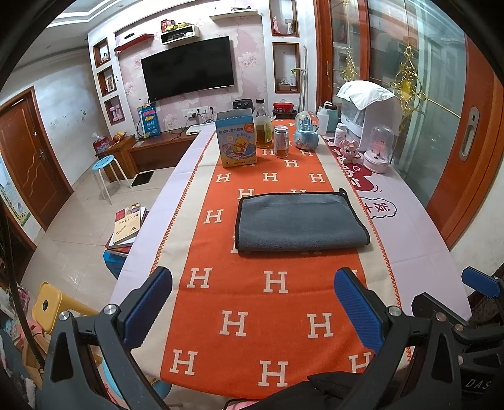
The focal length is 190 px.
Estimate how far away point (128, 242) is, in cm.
68.1
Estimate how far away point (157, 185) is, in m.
1.990
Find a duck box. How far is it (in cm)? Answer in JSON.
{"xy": [237, 143], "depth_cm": 60.4}
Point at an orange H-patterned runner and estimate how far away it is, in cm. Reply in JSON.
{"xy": [271, 284], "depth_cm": 34.8}
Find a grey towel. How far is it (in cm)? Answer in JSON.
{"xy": [301, 221], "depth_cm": 44.2}
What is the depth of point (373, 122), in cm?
58.7
